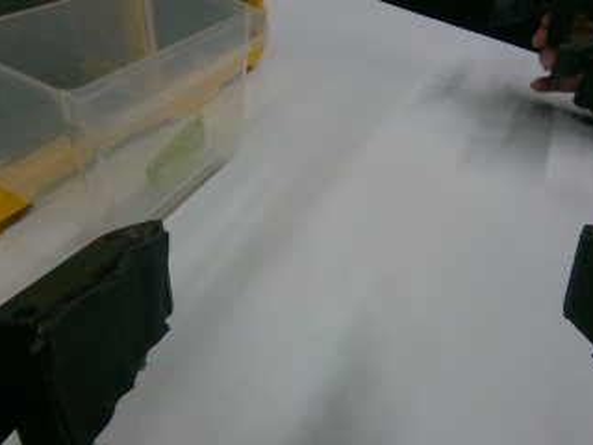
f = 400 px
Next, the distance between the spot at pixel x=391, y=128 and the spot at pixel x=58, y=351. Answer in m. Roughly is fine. 0.32 metres
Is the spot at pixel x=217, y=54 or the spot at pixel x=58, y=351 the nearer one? The spot at pixel x=58, y=351
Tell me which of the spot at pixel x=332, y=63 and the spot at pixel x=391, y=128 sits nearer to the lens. The spot at pixel x=391, y=128
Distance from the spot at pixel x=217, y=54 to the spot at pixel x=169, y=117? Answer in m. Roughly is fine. 0.04 metres
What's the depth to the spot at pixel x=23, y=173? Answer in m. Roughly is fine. 0.19 metres
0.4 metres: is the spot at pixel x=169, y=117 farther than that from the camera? No
